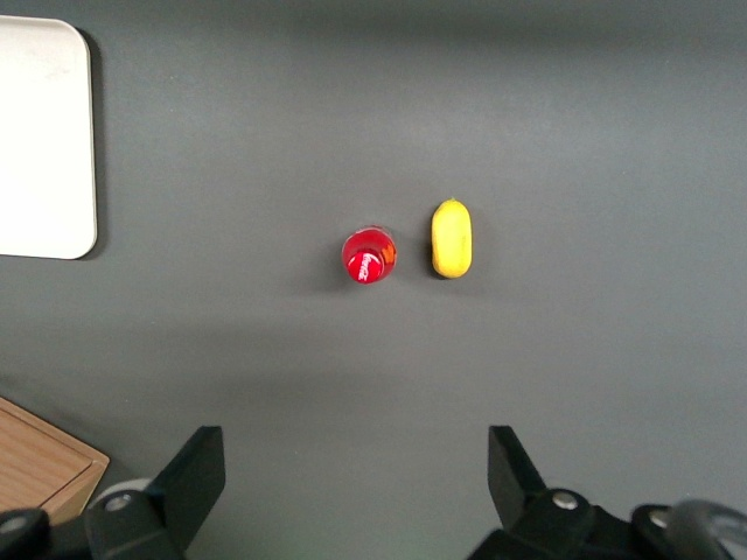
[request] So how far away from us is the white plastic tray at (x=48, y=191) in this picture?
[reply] approx. 53.3 cm
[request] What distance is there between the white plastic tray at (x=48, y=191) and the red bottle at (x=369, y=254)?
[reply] approx. 43.4 cm
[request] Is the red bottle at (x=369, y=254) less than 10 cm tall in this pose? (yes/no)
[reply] no
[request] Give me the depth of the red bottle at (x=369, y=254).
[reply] approx. 35.7 cm
